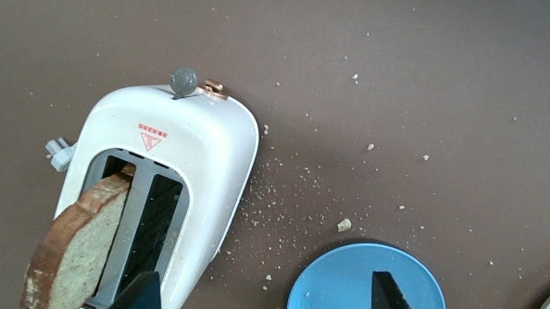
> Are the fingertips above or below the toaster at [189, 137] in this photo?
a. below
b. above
a
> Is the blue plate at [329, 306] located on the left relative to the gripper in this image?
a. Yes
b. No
b
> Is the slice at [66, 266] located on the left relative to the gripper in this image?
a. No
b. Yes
b
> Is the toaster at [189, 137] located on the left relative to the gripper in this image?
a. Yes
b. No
a
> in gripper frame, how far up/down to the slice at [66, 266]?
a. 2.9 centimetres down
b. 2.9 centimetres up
a
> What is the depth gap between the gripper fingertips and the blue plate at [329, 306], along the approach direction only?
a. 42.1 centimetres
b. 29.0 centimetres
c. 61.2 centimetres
b
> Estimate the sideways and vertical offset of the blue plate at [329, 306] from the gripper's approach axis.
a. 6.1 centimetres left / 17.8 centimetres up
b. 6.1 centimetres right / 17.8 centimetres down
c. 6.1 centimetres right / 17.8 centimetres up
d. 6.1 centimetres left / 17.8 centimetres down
b
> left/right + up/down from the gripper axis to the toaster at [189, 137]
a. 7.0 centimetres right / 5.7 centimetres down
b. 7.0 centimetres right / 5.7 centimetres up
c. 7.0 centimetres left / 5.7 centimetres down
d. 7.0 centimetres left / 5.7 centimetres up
d
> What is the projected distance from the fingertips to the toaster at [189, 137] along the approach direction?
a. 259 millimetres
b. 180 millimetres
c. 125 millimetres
c
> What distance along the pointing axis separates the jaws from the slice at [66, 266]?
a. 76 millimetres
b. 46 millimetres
a
